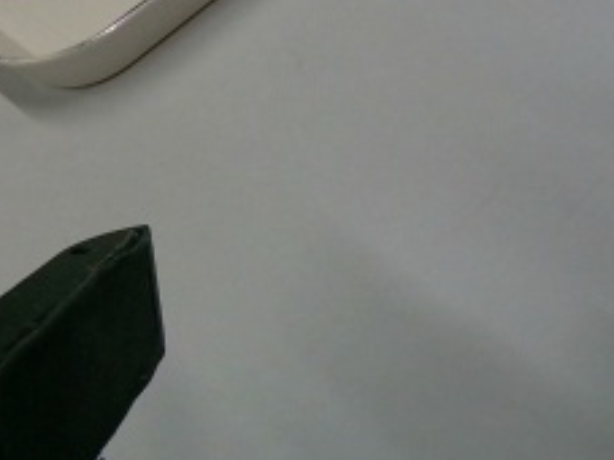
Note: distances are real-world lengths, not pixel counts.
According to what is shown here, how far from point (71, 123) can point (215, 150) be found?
0.05 m

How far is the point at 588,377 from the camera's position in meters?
0.11

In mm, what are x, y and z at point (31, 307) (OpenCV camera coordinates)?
(-30, 9, 71)

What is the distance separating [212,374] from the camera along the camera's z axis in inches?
5.20

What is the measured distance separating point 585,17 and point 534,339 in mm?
99

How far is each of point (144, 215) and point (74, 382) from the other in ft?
0.31

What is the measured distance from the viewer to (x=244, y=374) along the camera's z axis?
0.13 m

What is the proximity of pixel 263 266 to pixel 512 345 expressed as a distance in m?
0.06

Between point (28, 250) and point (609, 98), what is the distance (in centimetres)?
15.8

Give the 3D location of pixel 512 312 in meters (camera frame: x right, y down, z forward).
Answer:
(0.043, 0.017, 0.119)

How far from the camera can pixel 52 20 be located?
22.8 cm

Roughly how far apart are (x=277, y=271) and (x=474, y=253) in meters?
0.05

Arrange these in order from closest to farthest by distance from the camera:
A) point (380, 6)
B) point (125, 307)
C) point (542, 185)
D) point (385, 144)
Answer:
1. point (125, 307)
2. point (542, 185)
3. point (385, 144)
4. point (380, 6)

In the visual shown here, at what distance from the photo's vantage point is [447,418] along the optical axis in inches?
4.41

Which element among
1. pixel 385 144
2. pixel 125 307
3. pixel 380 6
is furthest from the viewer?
pixel 380 6

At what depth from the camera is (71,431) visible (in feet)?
0.24

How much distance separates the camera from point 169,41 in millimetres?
204

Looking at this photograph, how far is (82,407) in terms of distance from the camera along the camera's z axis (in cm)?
7.5

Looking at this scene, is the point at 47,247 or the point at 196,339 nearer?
the point at 196,339

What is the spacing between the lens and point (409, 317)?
0.411 ft

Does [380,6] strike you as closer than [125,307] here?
No

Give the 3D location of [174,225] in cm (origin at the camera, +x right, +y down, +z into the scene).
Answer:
(-3.3, -0.1, 15.8)

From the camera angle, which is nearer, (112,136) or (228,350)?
(228,350)
